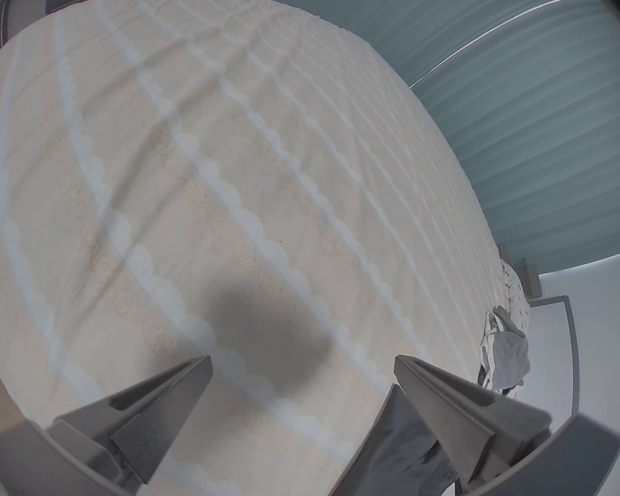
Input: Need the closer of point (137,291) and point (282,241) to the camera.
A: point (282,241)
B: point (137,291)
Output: B
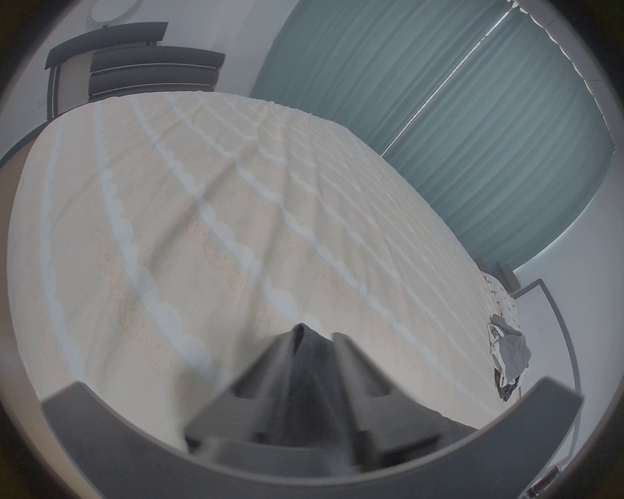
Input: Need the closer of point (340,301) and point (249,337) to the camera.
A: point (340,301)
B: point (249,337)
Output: B
